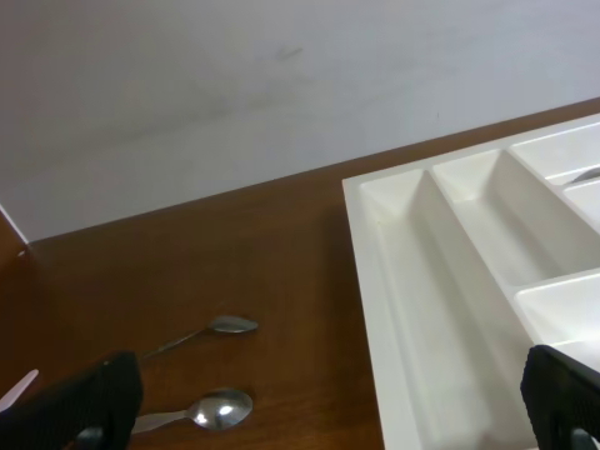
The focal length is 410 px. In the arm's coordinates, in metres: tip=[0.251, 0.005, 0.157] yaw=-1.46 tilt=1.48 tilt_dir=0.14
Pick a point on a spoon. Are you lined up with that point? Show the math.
Spoon: at (221, 410)
Where the gripper would land if lowered straight down: below the image
Offset right in the image ~ -0.121 m
Offset up in the image ~ 0.110 m
Image right, in the arm's axes = (cos(yaw), sin(yaw)) = (cos(-1.46), sin(-1.46)) = (0.111, -0.994)
Image up, in the arm's axes = (-sin(yaw), cos(yaw)) = (0.994, 0.111)
Move = offset right * image right + offset up * image up = -0.121 * (0.111, -0.994) + 0.110 * (0.994, 0.111) = (0.096, 0.132) m
Target = tip + move = (0.251, 0.005) + (0.096, 0.132) = (0.347, 0.137) m
Length of the move = sqrt(0.096**2 + 0.132**2) = 0.163 m
Lined up (within 0.02 m)? 0.163 >= 0.02, so no
